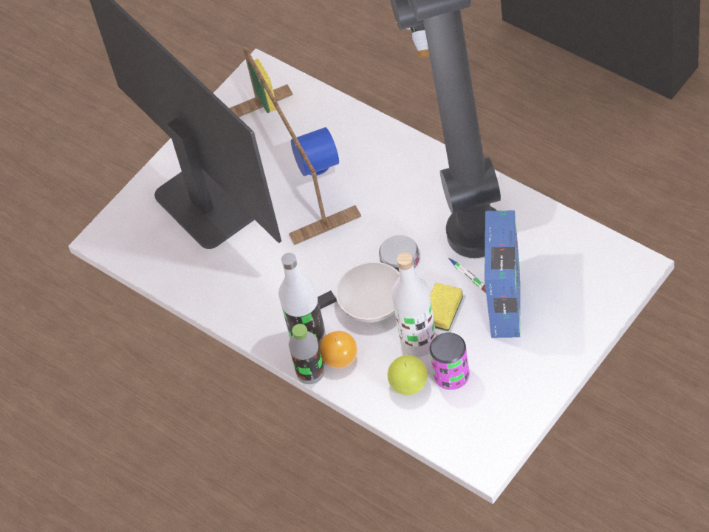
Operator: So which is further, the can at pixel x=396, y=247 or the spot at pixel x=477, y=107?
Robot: The spot at pixel x=477, y=107 is further away.
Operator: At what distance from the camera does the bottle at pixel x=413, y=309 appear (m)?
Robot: Around 3.99 meters.
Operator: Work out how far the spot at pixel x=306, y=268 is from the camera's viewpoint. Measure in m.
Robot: Roughly 4.30 meters from the viewpoint.
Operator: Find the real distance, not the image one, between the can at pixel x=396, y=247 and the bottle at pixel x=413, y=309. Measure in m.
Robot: Close to 0.30 meters.
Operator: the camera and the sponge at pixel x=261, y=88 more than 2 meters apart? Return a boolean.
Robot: true
